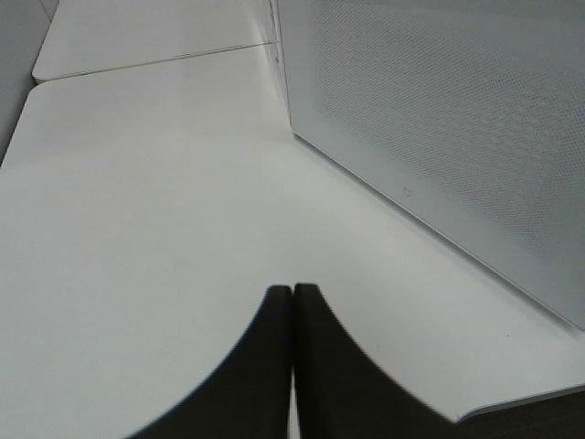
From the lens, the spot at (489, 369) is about 0.330 metres away.
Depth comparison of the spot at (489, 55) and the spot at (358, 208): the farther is the spot at (358, 208).
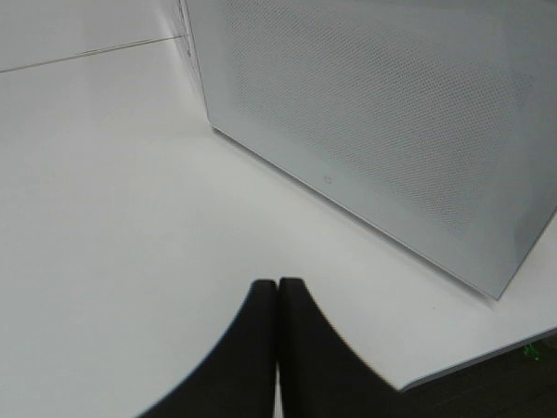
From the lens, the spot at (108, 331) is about 0.388 metres away.
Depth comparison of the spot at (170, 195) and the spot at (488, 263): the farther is the spot at (170, 195).
